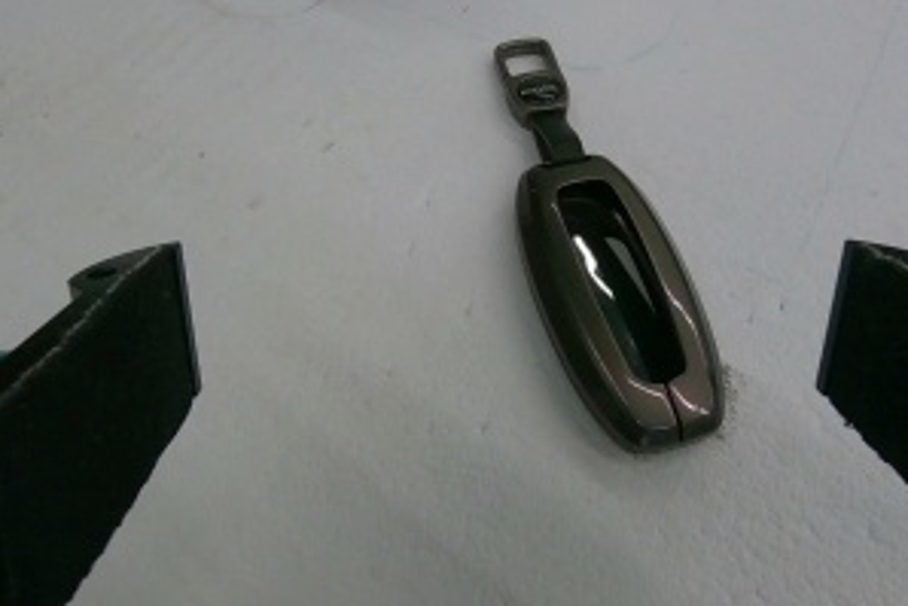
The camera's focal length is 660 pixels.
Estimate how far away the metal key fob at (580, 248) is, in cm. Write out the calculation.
Actual span ≈ 3.9 cm
Edge pixels: (527, 270), (657, 218)
Span in pixels = √((657 − 527)² + (270 − 218)²) = 140 px
Distance from the camera = focal length × actual span ÷ span in pixels = 660 × 3.9 ÷ 140 = 18.4 cm
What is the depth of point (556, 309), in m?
0.173
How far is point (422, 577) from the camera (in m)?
0.151
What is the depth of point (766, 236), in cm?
20.0
